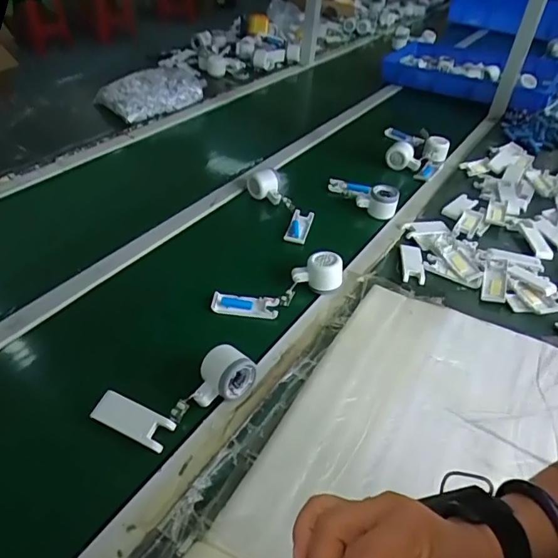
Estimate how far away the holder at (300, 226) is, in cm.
95.3
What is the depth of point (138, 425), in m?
0.597
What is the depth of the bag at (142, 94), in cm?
134.3
